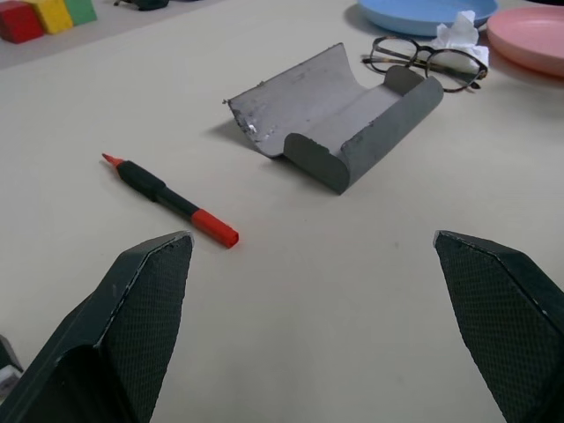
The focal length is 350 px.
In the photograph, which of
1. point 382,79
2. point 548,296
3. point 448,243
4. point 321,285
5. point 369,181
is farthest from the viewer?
point 382,79

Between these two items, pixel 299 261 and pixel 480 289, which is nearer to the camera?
pixel 480 289

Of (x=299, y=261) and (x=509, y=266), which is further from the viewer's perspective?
(x=299, y=261)

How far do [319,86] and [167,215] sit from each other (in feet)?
0.629

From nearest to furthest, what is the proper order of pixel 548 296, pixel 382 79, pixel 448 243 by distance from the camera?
pixel 548 296 → pixel 448 243 → pixel 382 79

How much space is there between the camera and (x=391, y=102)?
0.323 metres

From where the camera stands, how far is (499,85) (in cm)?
35.9

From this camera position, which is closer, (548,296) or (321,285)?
(548,296)

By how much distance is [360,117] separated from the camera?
11.92 inches

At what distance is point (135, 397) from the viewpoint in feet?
0.210

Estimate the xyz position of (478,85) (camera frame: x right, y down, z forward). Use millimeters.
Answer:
(201, -129, 348)

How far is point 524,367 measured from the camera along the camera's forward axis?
0.211ft

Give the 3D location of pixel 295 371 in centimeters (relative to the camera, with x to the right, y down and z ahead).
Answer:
(0.6, 7.0, 15.2)

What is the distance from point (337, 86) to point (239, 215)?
7.53 inches

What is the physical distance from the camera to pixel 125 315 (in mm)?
63

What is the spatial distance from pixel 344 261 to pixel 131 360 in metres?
0.150

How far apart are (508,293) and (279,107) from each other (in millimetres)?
258

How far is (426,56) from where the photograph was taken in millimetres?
395

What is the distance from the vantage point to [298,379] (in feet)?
0.489

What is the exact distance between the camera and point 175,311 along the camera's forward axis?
0.284ft

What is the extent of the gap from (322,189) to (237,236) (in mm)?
71

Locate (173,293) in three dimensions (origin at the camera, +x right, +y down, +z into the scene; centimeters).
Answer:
(-2.7, 2.0, 8.6)

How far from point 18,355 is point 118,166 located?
13.6cm
